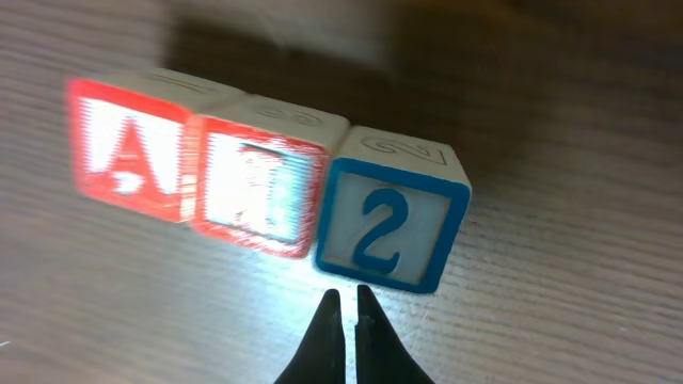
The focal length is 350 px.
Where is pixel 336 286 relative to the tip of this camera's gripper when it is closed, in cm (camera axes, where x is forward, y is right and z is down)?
(2.6, 0.0, -0.1)

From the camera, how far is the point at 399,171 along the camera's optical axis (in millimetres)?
70

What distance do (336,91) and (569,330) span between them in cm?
10.7

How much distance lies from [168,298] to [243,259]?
0.134 feet

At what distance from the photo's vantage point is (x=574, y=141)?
0.296 feet

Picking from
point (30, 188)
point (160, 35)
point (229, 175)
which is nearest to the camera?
point (229, 175)

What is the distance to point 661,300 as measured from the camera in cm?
10.3

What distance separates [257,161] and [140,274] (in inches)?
3.73

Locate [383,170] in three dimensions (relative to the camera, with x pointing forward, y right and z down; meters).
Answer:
(0.070, 0.009, -0.004)

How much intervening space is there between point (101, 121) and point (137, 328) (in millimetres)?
107

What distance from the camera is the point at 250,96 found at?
0.10 metres

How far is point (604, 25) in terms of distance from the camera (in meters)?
0.08

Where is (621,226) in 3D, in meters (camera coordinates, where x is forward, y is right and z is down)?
(0.097, 0.080, 0.010)

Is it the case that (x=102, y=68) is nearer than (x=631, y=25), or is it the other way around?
(x=631, y=25)

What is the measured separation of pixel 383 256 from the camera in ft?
0.25

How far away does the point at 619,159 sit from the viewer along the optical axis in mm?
90

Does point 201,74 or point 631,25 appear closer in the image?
point 631,25

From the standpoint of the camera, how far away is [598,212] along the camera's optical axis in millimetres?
96

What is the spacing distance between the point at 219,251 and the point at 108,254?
48mm

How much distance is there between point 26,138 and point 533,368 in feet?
0.64

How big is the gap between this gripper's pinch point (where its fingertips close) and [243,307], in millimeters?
53

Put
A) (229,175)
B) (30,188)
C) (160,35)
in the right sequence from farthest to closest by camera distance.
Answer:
1. (30,188)
2. (160,35)
3. (229,175)

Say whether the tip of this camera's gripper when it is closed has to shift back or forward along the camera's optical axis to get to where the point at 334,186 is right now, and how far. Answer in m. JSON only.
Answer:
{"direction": "back", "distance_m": 0.023}

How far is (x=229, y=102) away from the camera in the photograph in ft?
0.28

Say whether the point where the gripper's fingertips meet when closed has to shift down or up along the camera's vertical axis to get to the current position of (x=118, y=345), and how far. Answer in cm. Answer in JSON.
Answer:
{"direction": "down", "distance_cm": 3.4}

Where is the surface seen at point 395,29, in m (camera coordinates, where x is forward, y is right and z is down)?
(0.087, 0.014, -0.041)
